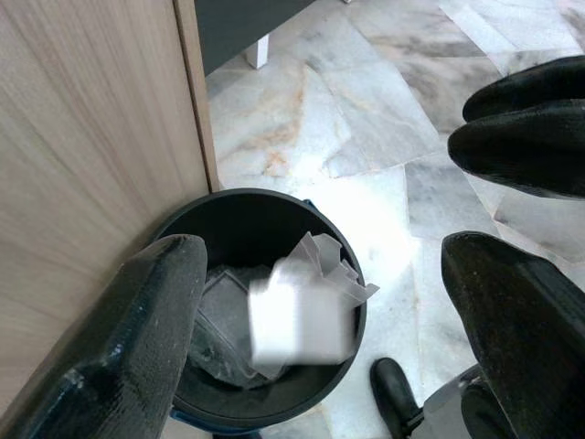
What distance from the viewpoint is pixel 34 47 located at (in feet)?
0.695

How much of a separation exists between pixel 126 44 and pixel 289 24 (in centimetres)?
88.0

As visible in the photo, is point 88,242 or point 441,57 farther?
point 441,57

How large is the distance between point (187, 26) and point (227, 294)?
1.556 feet

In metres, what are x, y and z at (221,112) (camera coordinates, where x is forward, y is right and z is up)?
(0.893, -0.179, 0.253)

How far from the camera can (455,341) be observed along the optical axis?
0.737 metres

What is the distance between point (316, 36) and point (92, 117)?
0.888 metres

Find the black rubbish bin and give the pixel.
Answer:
(265,215)

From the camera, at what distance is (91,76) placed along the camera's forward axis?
25.7 cm

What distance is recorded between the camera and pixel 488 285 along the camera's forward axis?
78 millimetres

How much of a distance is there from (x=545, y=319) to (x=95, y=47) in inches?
11.19

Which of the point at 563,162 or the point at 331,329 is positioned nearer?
the point at 563,162

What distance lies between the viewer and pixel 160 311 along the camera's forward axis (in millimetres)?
68

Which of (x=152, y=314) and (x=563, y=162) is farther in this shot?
(x=563, y=162)

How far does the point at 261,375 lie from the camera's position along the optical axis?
1.952ft

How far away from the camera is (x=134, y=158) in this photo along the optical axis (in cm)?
35.7

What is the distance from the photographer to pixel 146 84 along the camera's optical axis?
307mm

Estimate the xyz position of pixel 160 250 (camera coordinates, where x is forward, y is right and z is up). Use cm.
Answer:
(8.2, -3.0, -0.7)
